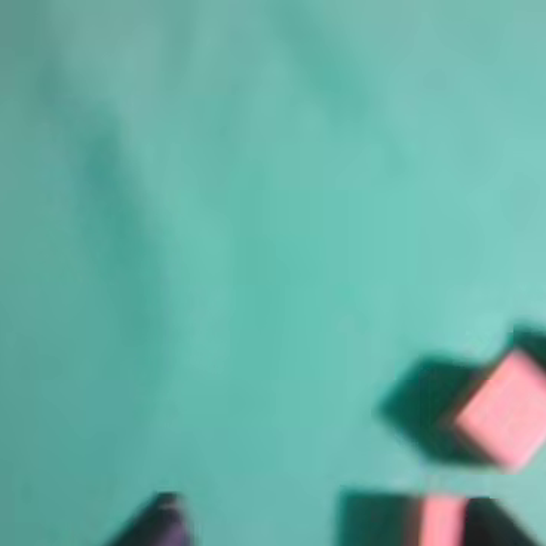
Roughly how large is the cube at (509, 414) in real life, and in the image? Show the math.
Real span ≈ 3.6 cm
Endpoints: (480, 451), (544, 373)
Span in pixels = √((544 − 480)² + (451 − 373)²) = 101 px
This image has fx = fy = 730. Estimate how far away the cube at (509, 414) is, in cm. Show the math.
Distance = focal length × real span ÷ span in pixels = 730 × 3.6 ÷ 101 = 26.0 cm
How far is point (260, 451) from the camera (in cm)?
26.9
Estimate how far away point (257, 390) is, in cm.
27.1
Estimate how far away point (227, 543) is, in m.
0.264
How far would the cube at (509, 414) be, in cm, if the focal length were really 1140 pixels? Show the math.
Distance = focal length × real span ÷ span in pixels = 1140 × 3.6 ÷ 101 = 40.6 cm
